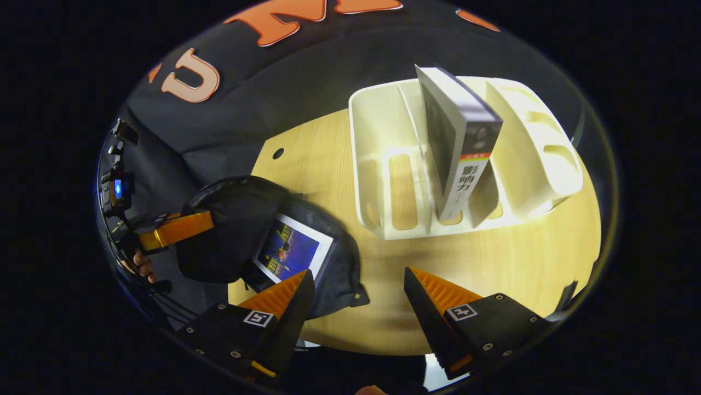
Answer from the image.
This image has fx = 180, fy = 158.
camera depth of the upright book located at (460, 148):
10.7 cm.
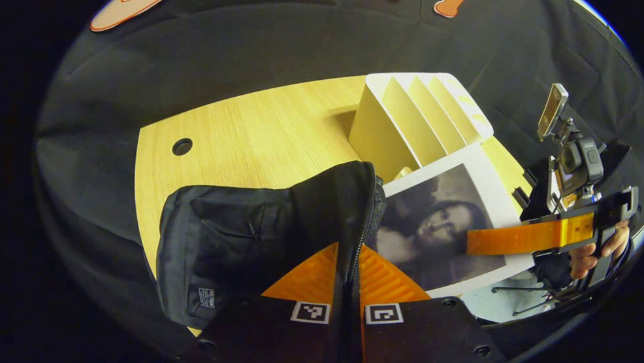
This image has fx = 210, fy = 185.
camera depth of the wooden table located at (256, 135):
46.0 cm.
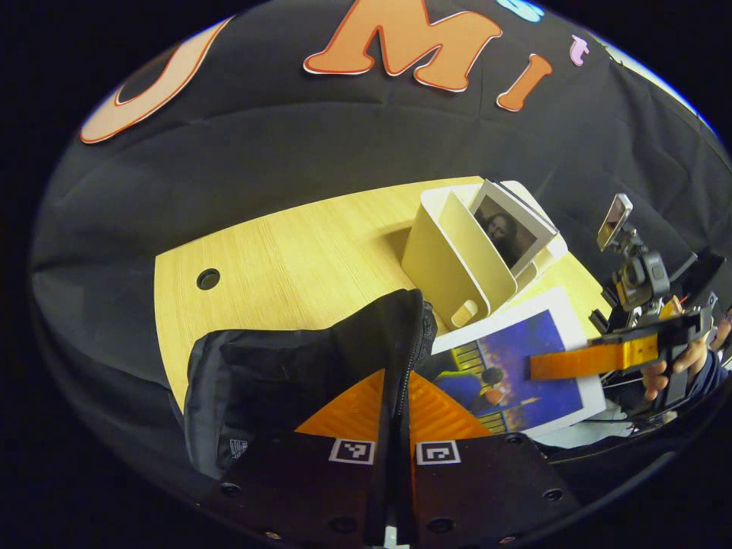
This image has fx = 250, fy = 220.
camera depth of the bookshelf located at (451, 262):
34.6 cm.
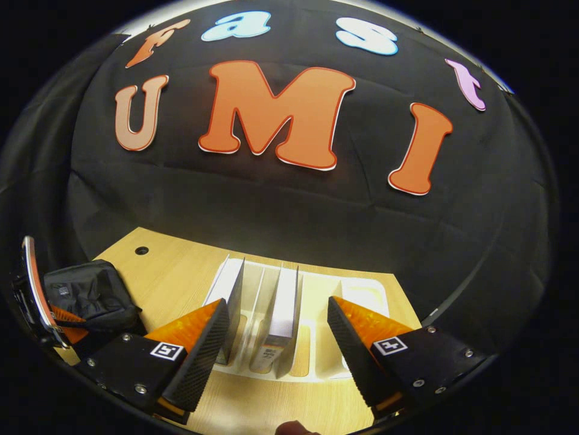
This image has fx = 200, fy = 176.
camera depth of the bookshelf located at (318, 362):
28.9 cm.
